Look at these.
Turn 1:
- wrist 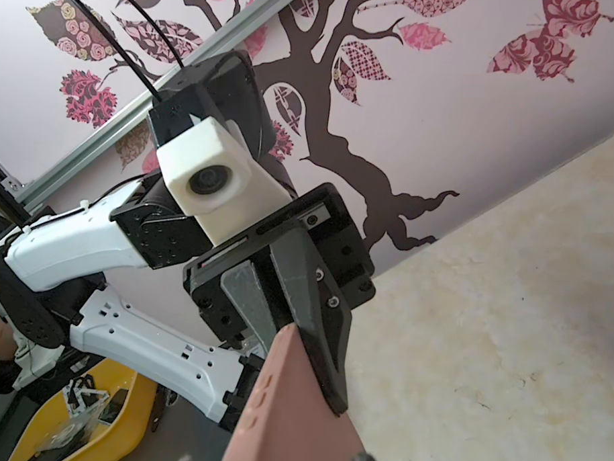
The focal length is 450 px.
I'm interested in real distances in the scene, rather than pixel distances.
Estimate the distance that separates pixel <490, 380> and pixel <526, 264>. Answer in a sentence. Going straight from pixel <490, 380> to pixel <526, 264> covers 172 mm.
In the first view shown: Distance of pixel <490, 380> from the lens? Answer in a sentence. From where the picture was taken, pixel <490, 380> is about 532 mm away.
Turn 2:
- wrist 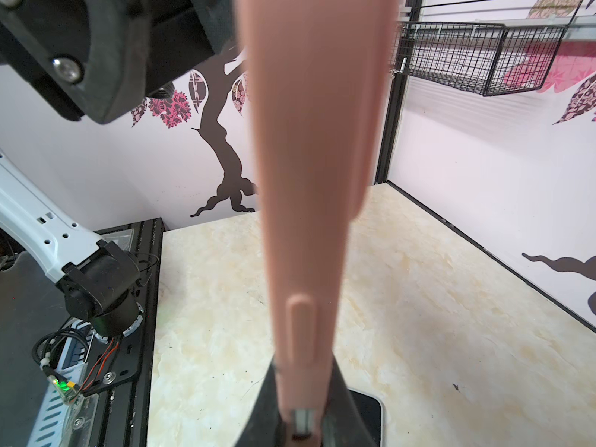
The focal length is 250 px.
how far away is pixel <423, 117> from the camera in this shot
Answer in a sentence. Relative to the camera, pixel <423, 117> sits at a depth of 712 mm.
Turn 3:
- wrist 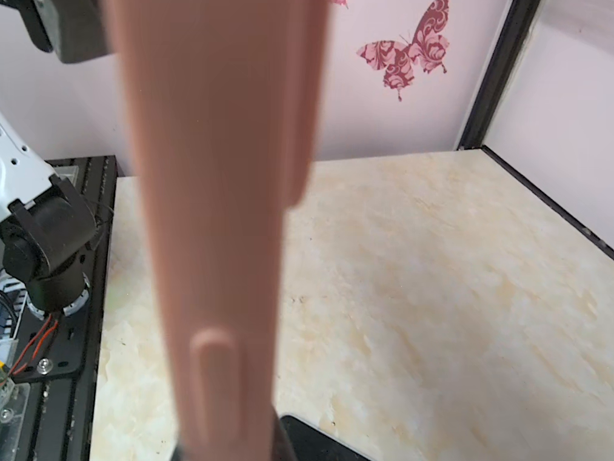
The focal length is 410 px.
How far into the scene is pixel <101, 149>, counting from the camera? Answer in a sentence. In this image, the depth of pixel <101, 149> is roughly 688 mm.
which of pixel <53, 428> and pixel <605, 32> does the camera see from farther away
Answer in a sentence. Of pixel <53, 428> and pixel <605, 32>, the more distant from the viewpoint is pixel <605, 32>.
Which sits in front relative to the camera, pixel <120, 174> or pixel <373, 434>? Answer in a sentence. When pixel <120, 174> and pixel <373, 434> are compared by distance to the camera, the closer is pixel <373, 434>.
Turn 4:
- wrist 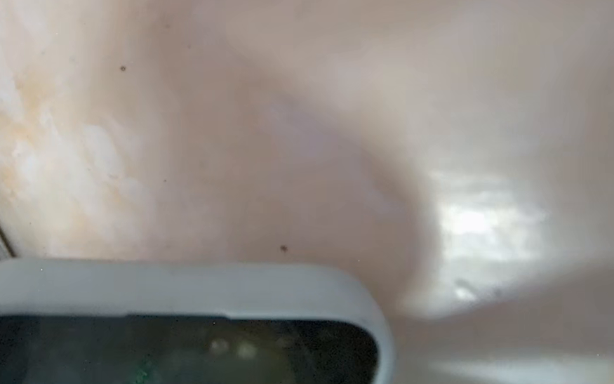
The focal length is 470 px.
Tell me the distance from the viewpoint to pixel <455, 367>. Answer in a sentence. The range from the camera to pixel <455, 367> is 100 mm.
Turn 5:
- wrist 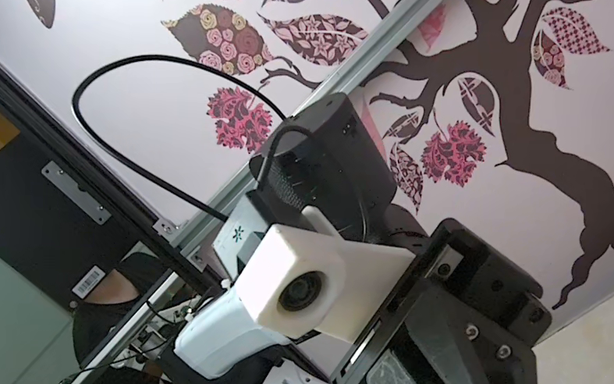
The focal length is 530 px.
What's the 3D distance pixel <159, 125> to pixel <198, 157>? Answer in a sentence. The 3D distance between pixel <159, 125> and pixel <198, 157> comes to 62 mm.
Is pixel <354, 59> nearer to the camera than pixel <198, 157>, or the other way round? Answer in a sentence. Of pixel <198, 157> and pixel <354, 59>, the camera is closer to pixel <354, 59>.
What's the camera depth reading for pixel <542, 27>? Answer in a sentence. The range from the camera to pixel <542, 27> is 626 mm.
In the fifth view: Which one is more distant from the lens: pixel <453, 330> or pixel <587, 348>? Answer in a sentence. In terms of distance to the camera, between pixel <453, 330> and pixel <587, 348> the larger belongs to pixel <587, 348>.
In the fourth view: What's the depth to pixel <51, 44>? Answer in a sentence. From the lens, pixel <51, 44> is about 111 mm away.
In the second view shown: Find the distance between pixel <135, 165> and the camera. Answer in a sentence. In camera coordinates, pixel <135, 165> has a depth of 616 mm.
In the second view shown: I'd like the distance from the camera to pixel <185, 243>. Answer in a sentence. The distance from the camera to pixel <185, 243> is 615 mm.
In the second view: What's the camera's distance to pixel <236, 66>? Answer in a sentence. Relative to the camera, pixel <236, 66> sits at a depth of 582 mm.
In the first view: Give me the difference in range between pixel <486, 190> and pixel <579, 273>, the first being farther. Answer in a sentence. Pixel <486, 190> sits deeper in the scene than pixel <579, 273>, by 244 mm.
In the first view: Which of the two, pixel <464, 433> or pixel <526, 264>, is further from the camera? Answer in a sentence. Checking pixel <464, 433> against pixel <526, 264>, the farther from the camera turns out to be pixel <526, 264>.
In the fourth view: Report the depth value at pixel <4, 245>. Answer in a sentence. The camera sees pixel <4, 245> at a depth of 194 mm.
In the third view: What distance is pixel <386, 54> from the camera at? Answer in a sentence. Pixel <386, 54> is at a depth of 759 mm.
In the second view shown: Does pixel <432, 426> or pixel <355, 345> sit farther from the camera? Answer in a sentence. Seen from the camera, of pixel <432, 426> and pixel <355, 345> the further one is pixel <355, 345>.
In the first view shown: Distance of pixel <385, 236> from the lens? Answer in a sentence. Pixel <385, 236> sits 837 mm from the camera.
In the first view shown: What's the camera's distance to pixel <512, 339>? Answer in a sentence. Relative to the camera, pixel <512, 339> sits at a depth of 556 mm.
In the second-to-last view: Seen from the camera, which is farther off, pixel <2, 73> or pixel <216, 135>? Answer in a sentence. Of pixel <2, 73> and pixel <216, 135>, the more distant from the viewpoint is pixel <2, 73>.
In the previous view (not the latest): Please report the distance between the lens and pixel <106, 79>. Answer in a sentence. The z-distance from the camera to pixel <106, 79> is 107 mm.
